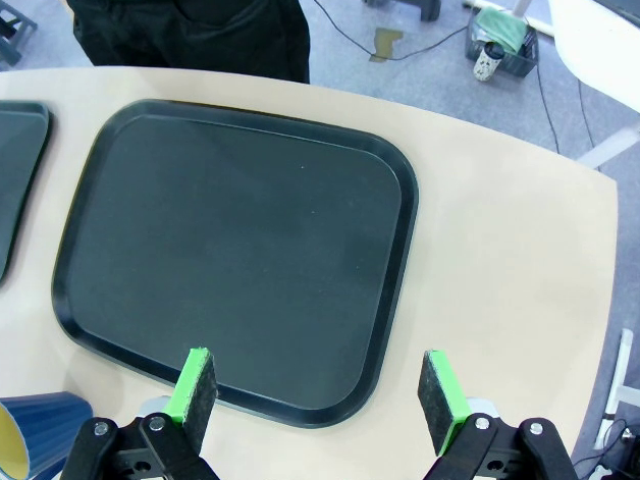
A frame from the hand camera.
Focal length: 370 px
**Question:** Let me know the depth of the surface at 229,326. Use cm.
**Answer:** 31.6

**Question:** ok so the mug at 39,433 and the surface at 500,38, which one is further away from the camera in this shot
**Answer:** surface at 500,38

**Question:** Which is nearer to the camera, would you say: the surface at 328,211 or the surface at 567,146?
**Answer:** surface at 328,211

